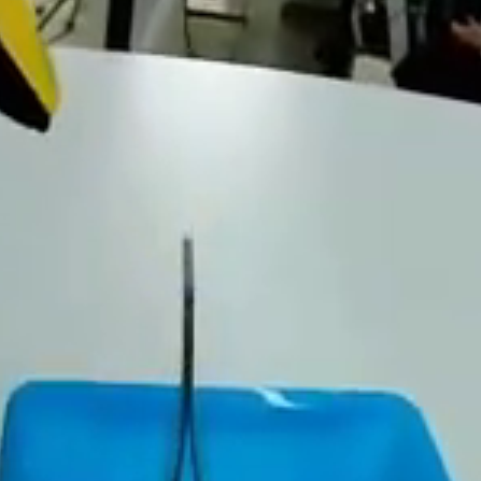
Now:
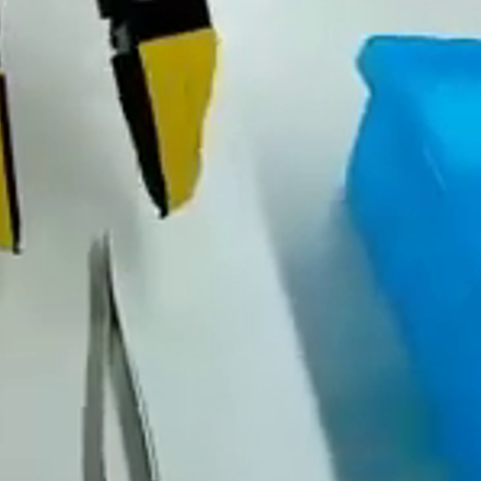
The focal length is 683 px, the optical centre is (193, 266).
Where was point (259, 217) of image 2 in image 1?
out of view
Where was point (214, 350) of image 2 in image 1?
out of view
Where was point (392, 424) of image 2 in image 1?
out of view
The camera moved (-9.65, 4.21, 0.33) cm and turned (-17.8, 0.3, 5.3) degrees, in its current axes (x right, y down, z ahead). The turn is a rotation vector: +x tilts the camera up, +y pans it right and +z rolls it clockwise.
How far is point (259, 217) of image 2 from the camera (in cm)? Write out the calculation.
Match in image 1: out of view, so can't triangulate
Depth ≈ 20.8 cm
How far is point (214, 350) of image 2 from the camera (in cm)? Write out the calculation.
Match in image 1: out of view, so can't triangulate
Depth ≈ 17.8 cm
